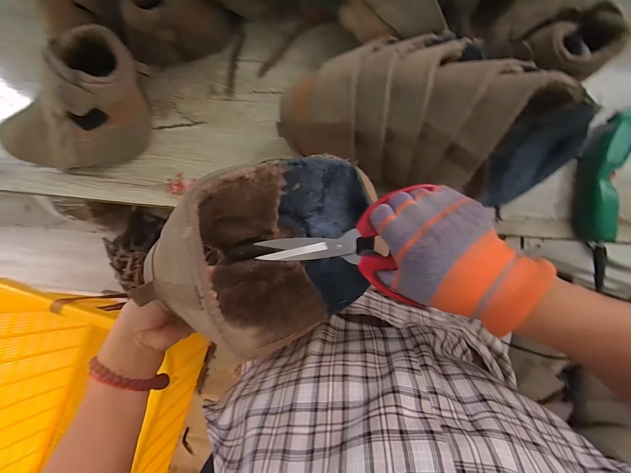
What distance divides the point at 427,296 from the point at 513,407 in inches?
4.14

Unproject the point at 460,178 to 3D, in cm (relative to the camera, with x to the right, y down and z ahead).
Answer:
(17.6, -7.1, 35.6)

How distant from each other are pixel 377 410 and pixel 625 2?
0.827m

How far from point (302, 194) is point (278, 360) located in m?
0.174

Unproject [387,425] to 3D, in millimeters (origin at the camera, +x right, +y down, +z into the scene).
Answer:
(47, 124, 192)

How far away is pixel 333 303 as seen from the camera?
0.319 meters

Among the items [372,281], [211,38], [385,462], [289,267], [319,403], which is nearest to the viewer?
[385,462]

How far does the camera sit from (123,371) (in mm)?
290

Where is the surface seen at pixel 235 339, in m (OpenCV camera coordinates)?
(-0.068, 0.089, 0.250)

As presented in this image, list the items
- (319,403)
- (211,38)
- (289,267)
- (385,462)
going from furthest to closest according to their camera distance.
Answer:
(211,38) → (289,267) → (319,403) → (385,462)

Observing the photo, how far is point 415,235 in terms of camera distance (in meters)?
0.228

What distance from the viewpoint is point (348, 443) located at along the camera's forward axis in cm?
18.7

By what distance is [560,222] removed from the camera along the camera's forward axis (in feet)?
1.455

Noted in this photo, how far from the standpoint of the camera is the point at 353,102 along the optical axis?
341 mm

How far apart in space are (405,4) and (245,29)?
11.14 inches

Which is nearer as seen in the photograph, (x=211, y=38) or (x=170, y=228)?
(x=170, y=228)

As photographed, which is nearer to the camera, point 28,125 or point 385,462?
point 385,462

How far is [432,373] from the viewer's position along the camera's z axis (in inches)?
9.61

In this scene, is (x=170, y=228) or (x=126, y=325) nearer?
(x=170, y=228)

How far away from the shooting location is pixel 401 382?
226 mm

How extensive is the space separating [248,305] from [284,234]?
84 millimetres

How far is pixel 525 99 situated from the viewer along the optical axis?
0.295 m

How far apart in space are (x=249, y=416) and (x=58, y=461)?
7.87 inches
